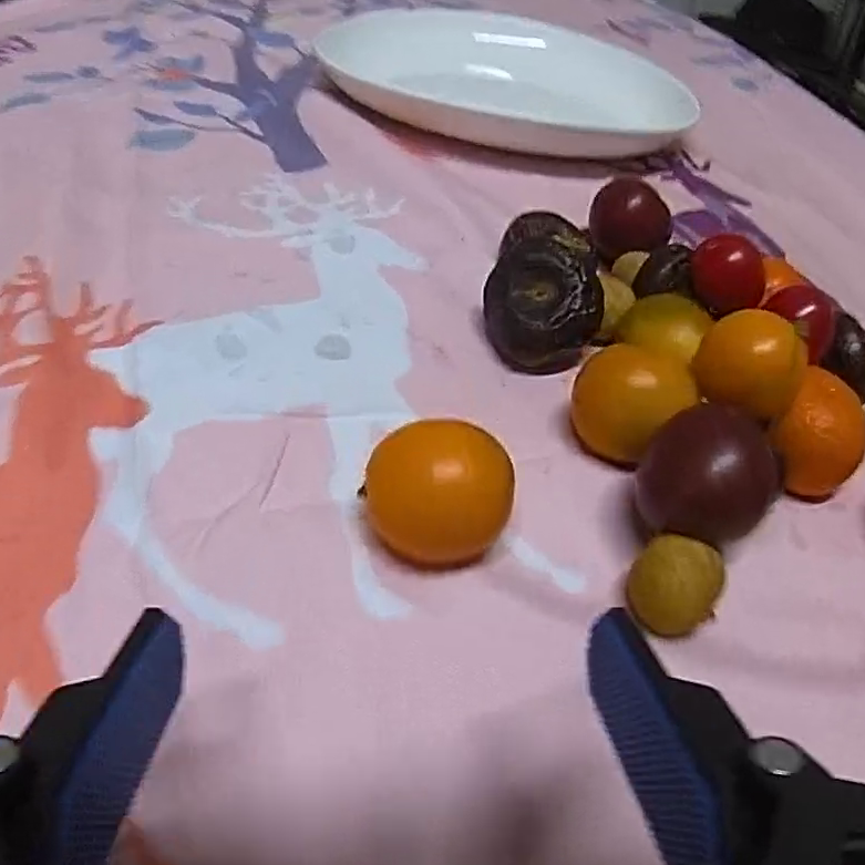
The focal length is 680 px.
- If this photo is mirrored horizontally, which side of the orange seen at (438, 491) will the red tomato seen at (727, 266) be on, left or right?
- Left.
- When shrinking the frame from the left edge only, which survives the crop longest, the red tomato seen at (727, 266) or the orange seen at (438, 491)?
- The red tomato.
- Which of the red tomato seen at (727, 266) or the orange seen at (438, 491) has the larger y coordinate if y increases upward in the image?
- The red tomato.
